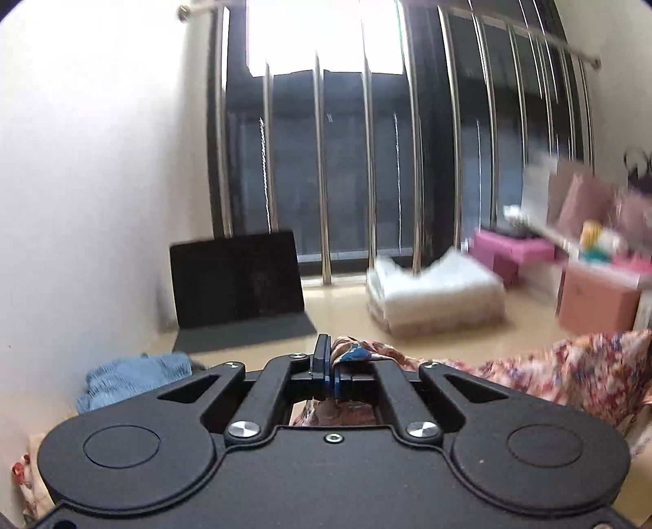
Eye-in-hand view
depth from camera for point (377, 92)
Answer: about 74.2 centimeters
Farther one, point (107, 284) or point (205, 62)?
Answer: point (205, 62)
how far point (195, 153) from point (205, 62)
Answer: about 29.5 centimeters
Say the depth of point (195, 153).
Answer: about 78.7 centimeters
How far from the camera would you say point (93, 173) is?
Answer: about 36.3 centimeters
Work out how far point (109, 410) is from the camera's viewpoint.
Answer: about 5.5 centimeters
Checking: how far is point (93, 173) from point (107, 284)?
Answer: about 19.1 centimeters
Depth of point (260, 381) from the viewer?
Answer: about 8.4 centimeters
